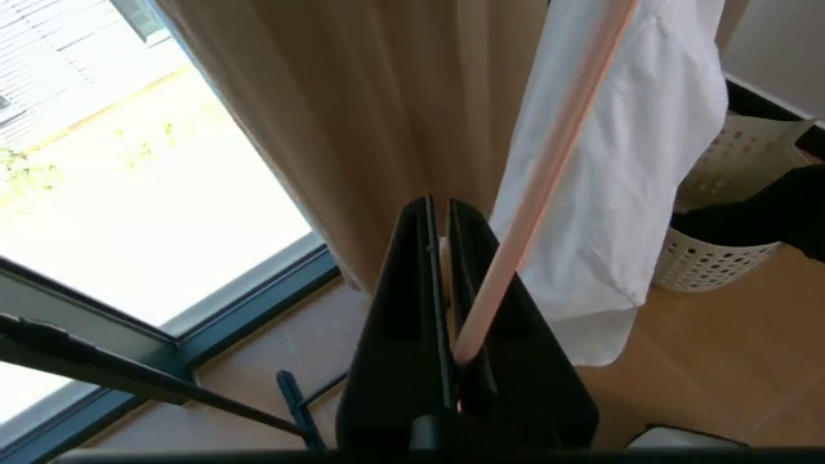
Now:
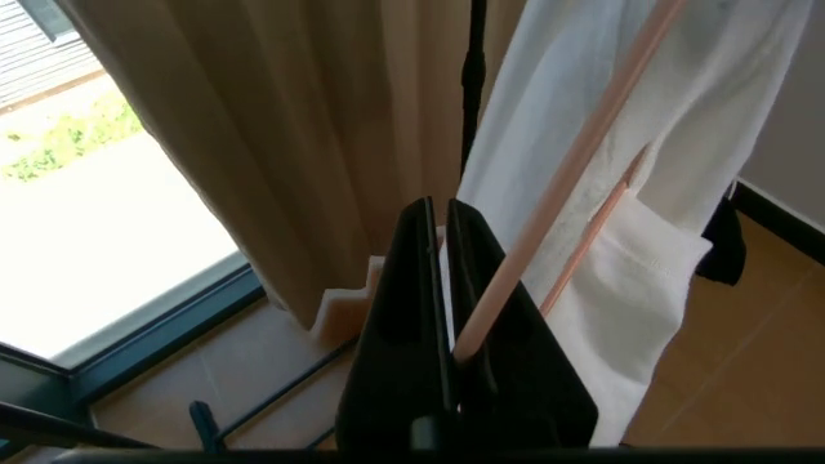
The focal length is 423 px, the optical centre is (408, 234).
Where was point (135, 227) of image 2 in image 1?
[226, 211]
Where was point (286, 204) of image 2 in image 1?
[361, 187]
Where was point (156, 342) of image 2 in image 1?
[246, 315]
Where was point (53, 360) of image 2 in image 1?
[162, 328]
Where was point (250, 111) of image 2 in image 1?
[328, 99]
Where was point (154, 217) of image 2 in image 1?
[241, 201]
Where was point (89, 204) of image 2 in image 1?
[188, 191]
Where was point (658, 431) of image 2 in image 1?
[753, 424]
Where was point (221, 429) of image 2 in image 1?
[304, 397]
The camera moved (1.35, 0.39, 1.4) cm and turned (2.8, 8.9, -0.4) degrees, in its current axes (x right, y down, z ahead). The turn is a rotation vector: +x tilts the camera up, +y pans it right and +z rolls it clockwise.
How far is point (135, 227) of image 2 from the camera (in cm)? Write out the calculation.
Match in image 1: (226, 211)
Lens distortion: small
Without the rotation = (226, 211) rotated by (-2.8, -8.9, 0.4) degrees = (142, 229)
Parallax in x = 142 − 135 = 7 px, too small to triangulate
Depth by eye ≈ 112.1 cm
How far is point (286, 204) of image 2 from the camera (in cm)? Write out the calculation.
Match in image 1: (361, 187)
Lens distortion: small
Without the rotation = (361, 187) rotated by (-2.8, -8.9, 0.4) degrees = (293, 206)
Parallax in x = 293 − 286 = 7 px, too small to triangulate
Depth by eye ≈ 93.8 cm
